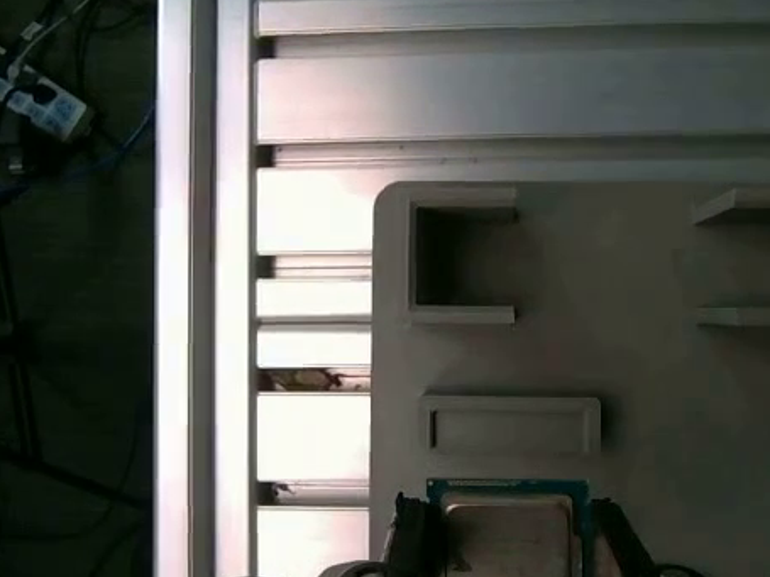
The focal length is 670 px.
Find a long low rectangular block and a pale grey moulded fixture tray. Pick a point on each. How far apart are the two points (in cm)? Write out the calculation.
Long low rectangular block: at (511, 427), depth ≈ 21.5 cm
Pale grey moulded fixture tray: at (703, 434), depth ≈ 22.1 cm
Offset across the image ≈ 6.4 cm
Depth offset = 22.1 − 21.5 = 0.6 cm
Straight-line distance = √(offset across the image² + depth offset²) = √(6.4² + 0.6²) = 6.4 cm
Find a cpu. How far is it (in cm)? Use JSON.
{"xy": [508, 564], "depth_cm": 14.6}
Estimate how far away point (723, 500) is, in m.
0.220
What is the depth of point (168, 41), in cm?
24.1
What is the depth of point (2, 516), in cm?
110.1
